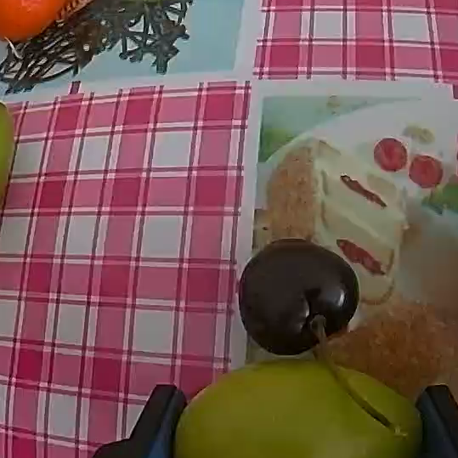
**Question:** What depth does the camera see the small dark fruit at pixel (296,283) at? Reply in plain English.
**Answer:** From where the picture was taken, the small dark fruit at pixel (296,283) is about 115 mm away.

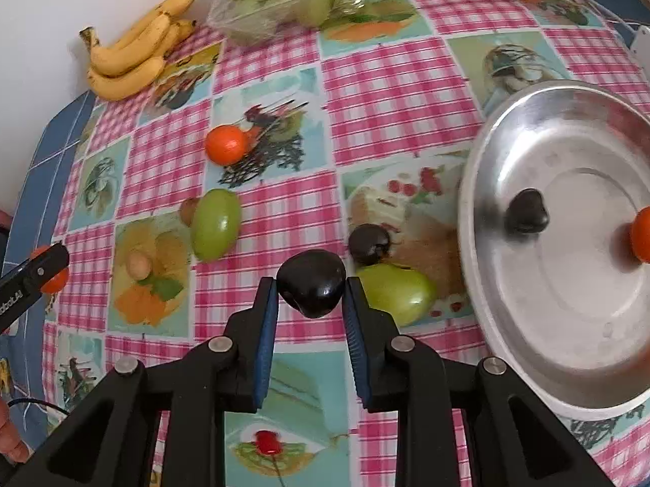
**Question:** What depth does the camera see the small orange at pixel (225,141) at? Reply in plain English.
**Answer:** From where the picture was taken, the small orange at pixel (225,141) is about 244 mm away.

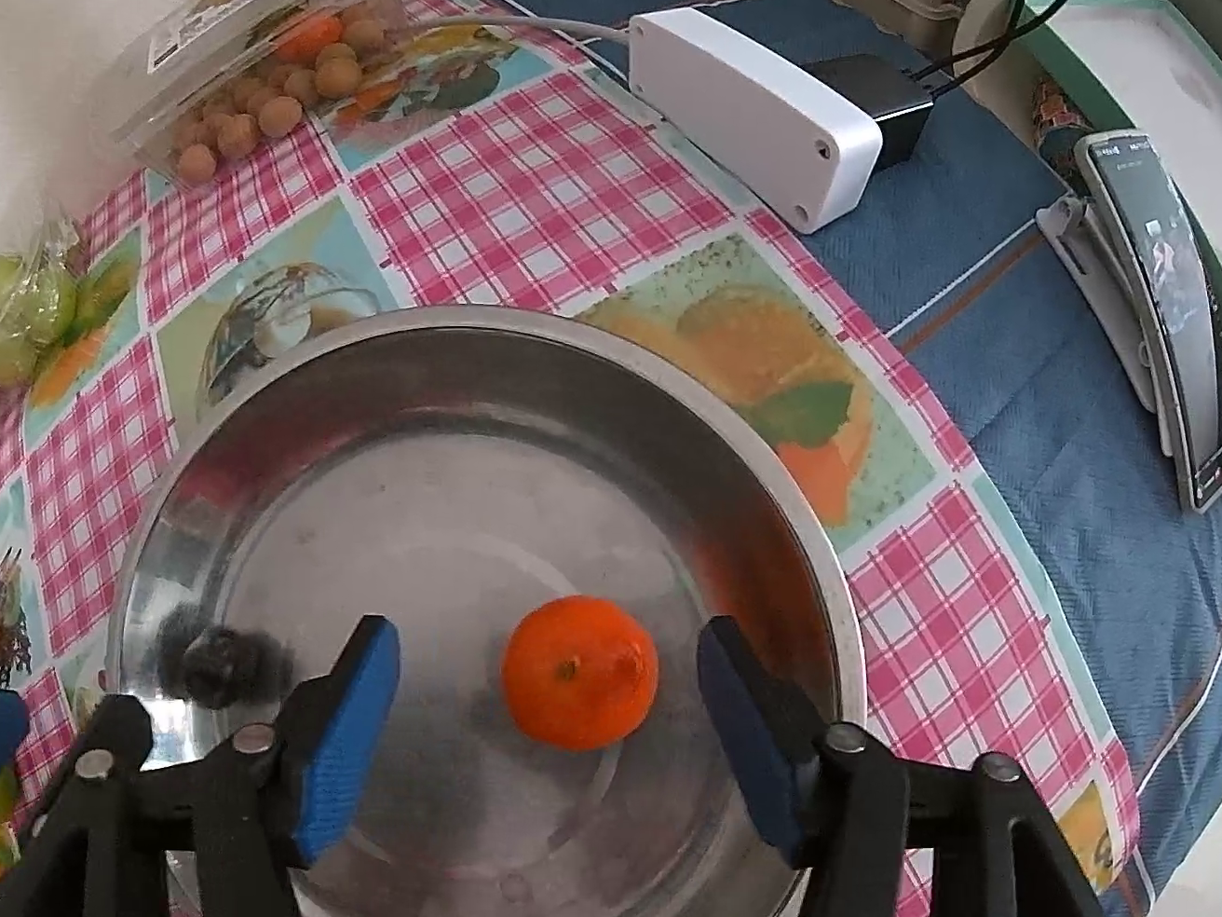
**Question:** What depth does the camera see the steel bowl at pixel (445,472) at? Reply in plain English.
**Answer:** From where the picture was taken, the steel bowl at pixel (445,472) is about 182 mm away.

